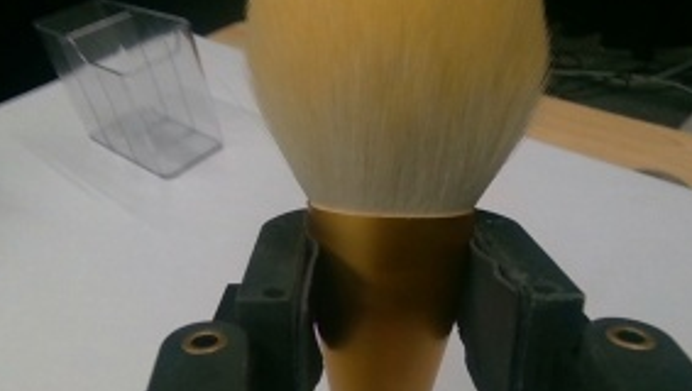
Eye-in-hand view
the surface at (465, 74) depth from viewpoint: 0.07 m
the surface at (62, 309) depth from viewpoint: 0.31 m
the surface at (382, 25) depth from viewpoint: 0.07 m
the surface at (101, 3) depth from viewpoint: 0.44 m
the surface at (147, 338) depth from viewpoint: 0.28 m
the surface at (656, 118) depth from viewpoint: 1.65 m
